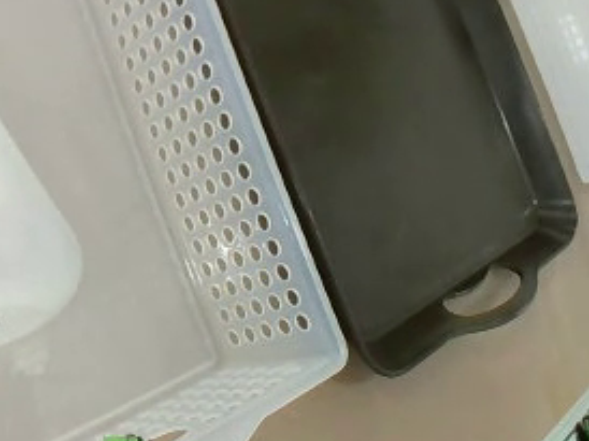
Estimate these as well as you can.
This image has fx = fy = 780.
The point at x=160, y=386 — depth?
About 0.359 m.
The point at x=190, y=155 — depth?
About 0.363 m.
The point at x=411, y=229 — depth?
About 0.499 m.
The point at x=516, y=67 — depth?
About 0.600 m.
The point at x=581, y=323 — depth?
About 0.624 m.
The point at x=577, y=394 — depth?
About 0.597 m.
